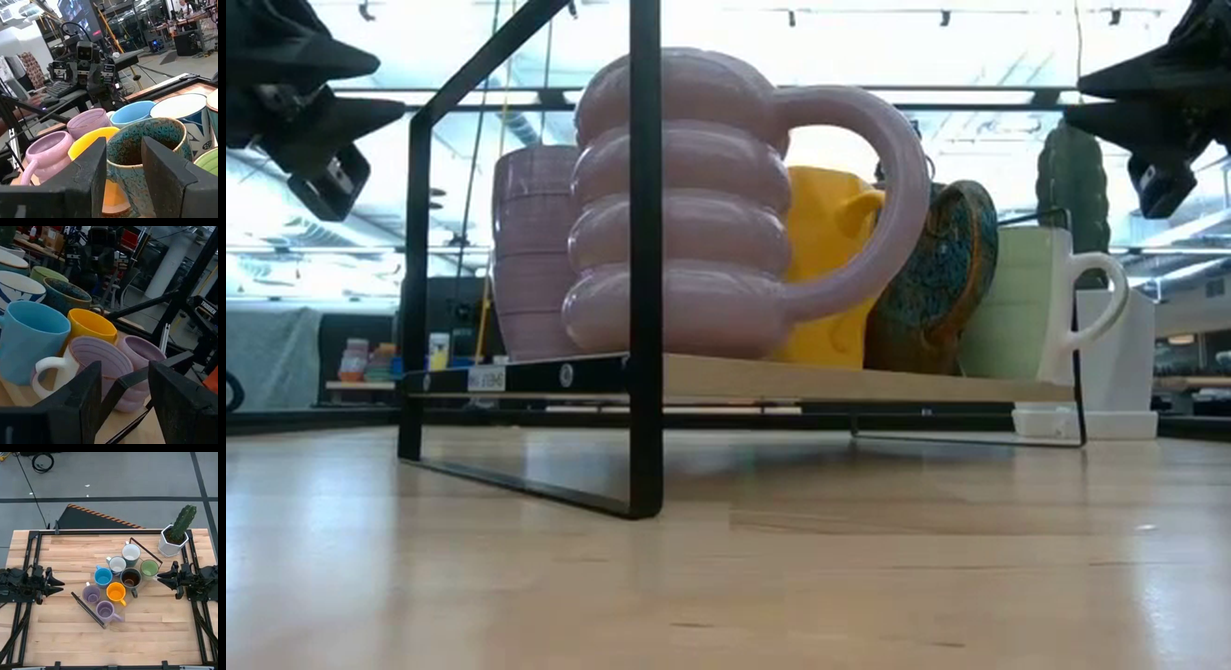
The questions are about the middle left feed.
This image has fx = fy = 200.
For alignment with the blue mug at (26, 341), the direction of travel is left.
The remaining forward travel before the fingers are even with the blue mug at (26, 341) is 0.122 m.
